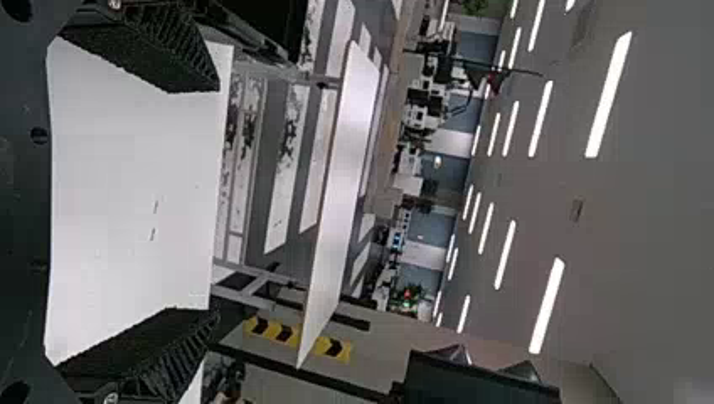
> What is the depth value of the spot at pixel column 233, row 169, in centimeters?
It's 202.8 cm away.
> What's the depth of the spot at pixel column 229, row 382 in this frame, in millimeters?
Its depth is about 2534 mm.
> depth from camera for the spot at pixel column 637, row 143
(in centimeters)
The camera is 305.5 cm from the spot at pixel column 637, row 143.
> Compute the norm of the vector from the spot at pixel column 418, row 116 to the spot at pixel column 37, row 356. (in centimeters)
Best guess: 958.2 cm.
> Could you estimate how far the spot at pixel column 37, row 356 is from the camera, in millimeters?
About 122 mm.
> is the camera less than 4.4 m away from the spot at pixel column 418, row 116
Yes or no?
no
